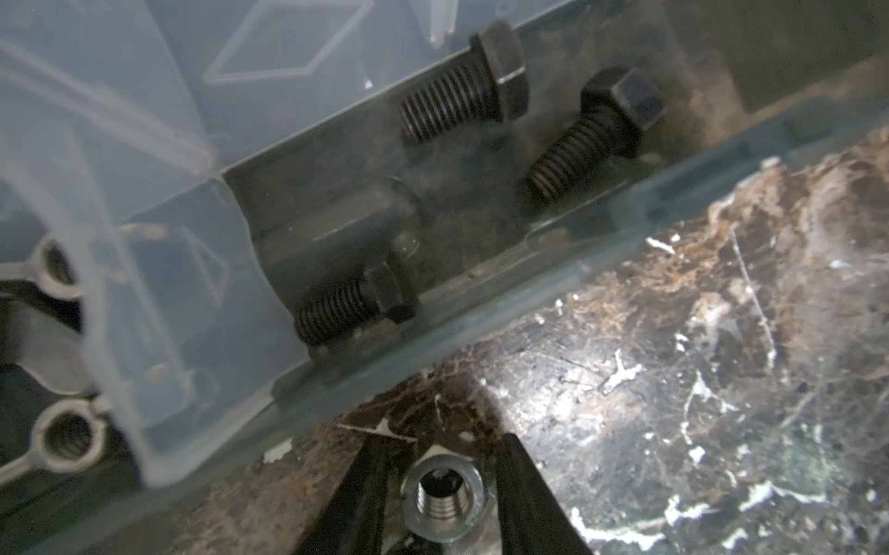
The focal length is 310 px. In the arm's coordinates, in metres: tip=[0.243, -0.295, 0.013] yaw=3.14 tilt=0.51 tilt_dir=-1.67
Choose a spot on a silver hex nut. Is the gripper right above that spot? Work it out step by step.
Silver hex nut: at (445, 500)
Going straight down, the gripper lands at: (438, 457)
Gap right in the picture ≈ 0.002 m
Gap up in the picture ≈ -0.014 m
Picture right, in the arm's axes = (cos(yaw), sin(yaw)) = (cos(3.14), sin(3.14)) = (-1.000, 0.002)
Picture up, in the arm's axes = (-sin(yaw), cos(yaw)) = (-0.002, -1.000)
Move = gap right · picture right + gap up · picture up = 0.002 · (-1.000, 0.002) + (-0.014) · (-0.002, -1.000) = (-0.002, 0.014) m
New position = tip + move = (0.243, -0.295) + (-0.002, 0.014) = (0.241, -0.281) m
Length of the move = √((-0.002)² + 0.014²) = 0.014 m
Lined up (within 0.02 m)? 0.014 < 0.02, so yes
